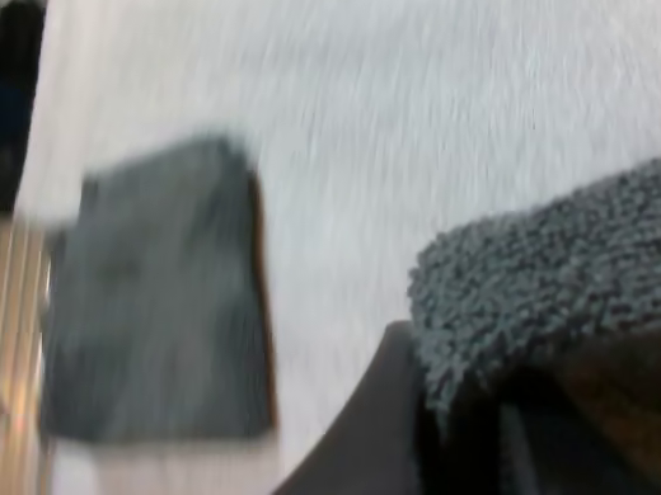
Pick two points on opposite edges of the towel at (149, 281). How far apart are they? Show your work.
True size ≈ 15.0 cm
Edge pixels: (145, 159), (156, 439)
Size in pixels = sqrt((156 - 145)^2 + (439 - 159)^2) = 280 px
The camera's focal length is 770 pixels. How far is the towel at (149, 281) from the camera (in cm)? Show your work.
Depth = focal length * true size / size in pixels = 770 * 15.0 / 280 = 41.2 cm
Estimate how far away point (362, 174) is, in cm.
35.2
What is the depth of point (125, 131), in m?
0.462
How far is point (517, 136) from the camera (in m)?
0.307
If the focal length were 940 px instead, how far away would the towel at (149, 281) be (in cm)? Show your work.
Depth = focal length * true size / size in pixels = 940 * 15.0 / 280 = 50.4 cm
